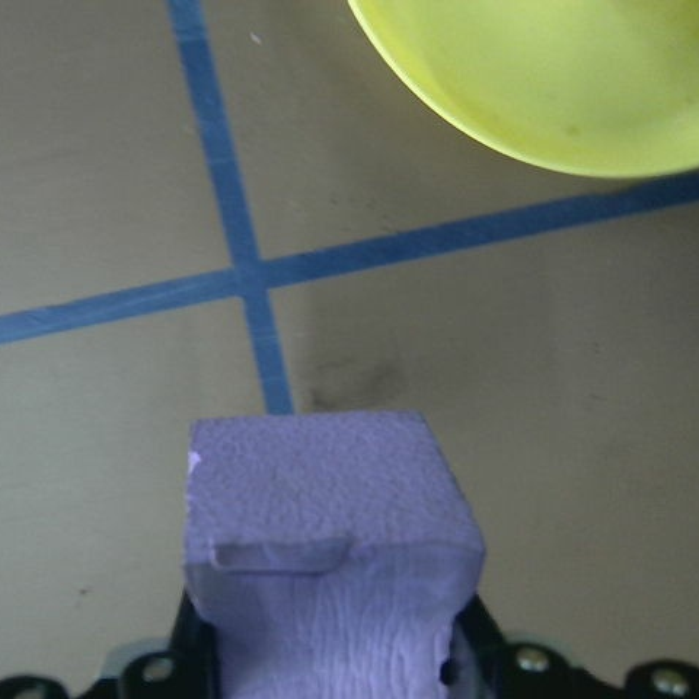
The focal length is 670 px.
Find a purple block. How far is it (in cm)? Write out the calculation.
Location: (335, 542)
Edge pixels: (185, 555), (482, 555)
Span in the image = 482 - 185 = 297 px
Real span ≈ 5.3 cm
Depth = focal length × real span / span in the image = 670 × 5.3 / 297 = 12.0 cm
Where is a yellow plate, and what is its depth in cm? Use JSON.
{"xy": [600, 88], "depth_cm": 21.1}
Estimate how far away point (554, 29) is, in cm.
20.7
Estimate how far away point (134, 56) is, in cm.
21.1
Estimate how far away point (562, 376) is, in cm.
24.2
